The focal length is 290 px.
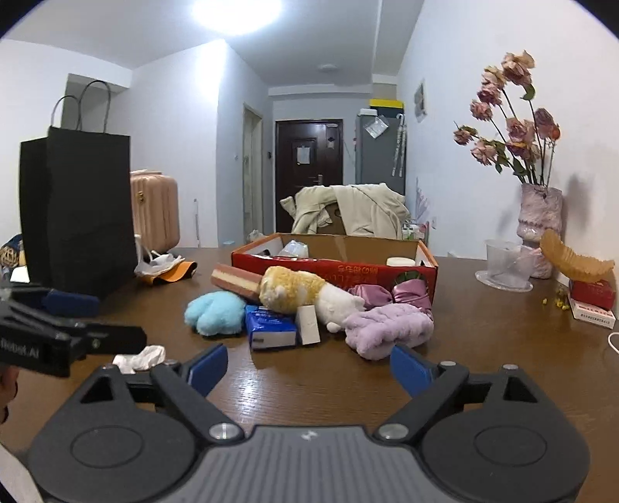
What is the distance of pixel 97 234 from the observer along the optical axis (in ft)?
1.40

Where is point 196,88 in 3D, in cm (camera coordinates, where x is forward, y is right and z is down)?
(242.6, -124.5, -206.2)

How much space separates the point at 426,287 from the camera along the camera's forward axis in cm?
38.3

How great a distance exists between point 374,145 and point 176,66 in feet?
8.17

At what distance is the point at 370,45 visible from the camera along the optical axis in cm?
246.7

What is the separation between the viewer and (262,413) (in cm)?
22.0

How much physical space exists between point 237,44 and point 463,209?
3.08 meters

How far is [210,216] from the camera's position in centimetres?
285.9

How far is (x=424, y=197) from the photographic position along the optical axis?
2113 millimetres

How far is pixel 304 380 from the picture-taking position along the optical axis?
26.7 cm

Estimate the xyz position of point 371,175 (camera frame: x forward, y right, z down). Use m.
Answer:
(2.985, 0.664, -1.142)

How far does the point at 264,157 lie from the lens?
4.20 m

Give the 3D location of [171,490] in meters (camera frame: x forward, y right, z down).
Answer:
(0.034, -0.023, 0.035)

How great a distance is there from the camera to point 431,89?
1.67 metres

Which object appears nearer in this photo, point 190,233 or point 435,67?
point 435,67

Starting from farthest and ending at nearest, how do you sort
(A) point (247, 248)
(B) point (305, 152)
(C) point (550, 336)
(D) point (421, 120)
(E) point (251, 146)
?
(B) point (305, 152), (E) point (251, 146), (D) point (421, 120), (A) point (247, 248), (C) point (550, 336)

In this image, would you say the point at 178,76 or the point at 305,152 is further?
the point at 305,152

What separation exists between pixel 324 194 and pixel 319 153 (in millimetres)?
3698

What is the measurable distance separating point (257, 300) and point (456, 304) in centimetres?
32.0

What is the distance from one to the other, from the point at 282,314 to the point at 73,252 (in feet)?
1.24

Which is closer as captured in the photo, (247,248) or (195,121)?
(247,248)

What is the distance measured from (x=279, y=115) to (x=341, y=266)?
4.88 metres

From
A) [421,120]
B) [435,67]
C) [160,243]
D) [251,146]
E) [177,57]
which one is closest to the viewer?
[160,243]
